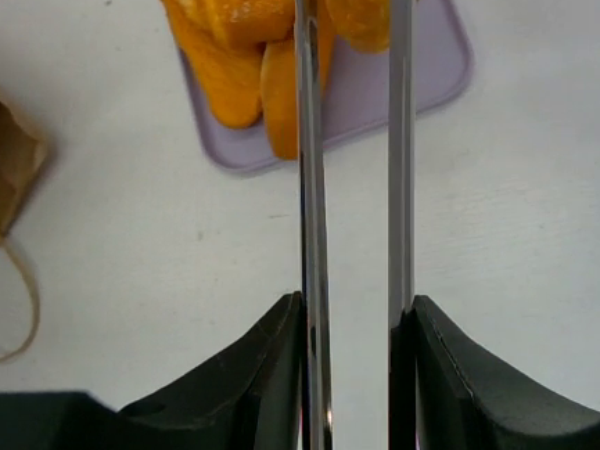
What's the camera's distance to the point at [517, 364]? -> 35.8 cm
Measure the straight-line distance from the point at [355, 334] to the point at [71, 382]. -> 23.1 cm
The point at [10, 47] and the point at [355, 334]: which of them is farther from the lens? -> the point at [10, 47]
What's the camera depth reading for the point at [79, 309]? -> 45.8 cm
